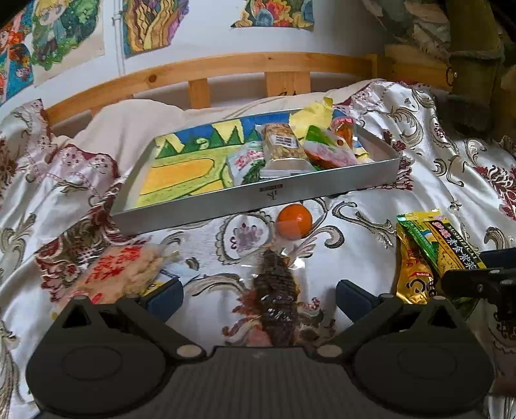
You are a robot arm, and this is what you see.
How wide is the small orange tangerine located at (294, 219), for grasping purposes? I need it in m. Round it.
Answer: It's about 0.03 meters across.
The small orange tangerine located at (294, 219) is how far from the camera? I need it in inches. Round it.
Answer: The small orange tangerine located at (294, 219) sits about 9 inches away.
